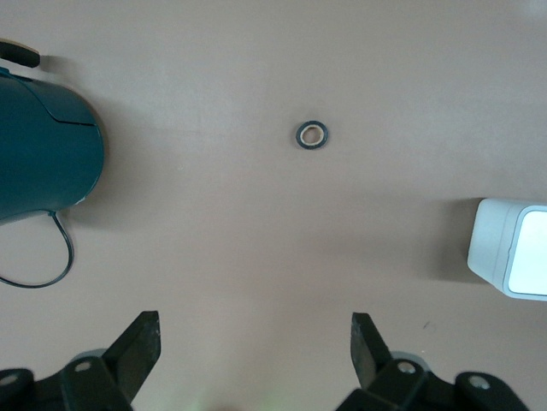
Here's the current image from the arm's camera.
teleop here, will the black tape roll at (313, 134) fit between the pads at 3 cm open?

Nope.

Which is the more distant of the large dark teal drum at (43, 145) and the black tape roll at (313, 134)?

The black tape roll.

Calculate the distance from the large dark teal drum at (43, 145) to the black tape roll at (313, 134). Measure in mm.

Roughly 415 mm.

